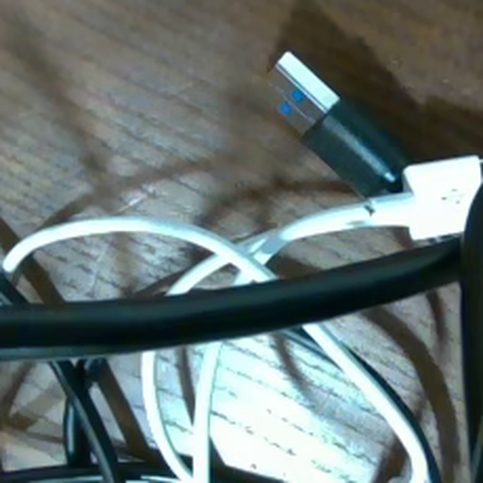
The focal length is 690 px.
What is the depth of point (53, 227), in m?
0.140
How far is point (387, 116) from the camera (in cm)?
13.3
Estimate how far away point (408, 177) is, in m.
0.125
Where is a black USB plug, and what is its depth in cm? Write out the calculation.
Position in the image: (343, 137)
Endpoints: (271, 69), (400, 189)
Size in the image = √((400 − 271)² + (189 − 69)²) = 176 px
Real size ≈ 3.4 cm
Depth = focal length × real size / size in the image = 690 × 3.4 / 176 = 13.3 cm
